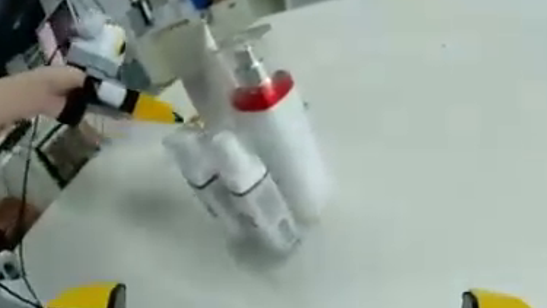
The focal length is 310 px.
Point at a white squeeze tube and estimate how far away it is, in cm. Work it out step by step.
Position in the image: (260, 205)
Edges: (233, 202), (272, 183)
Apparent span = √((272 - 233)² + (202 - 183)²) = 43 px
Real span ≈ 3.0 cm
Depth = focal length × real span / apparent span = 310 × 3.0 / 43 = 21.6 cm
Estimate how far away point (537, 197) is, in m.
0.189
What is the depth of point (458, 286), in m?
0.169
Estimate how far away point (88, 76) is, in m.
0.307
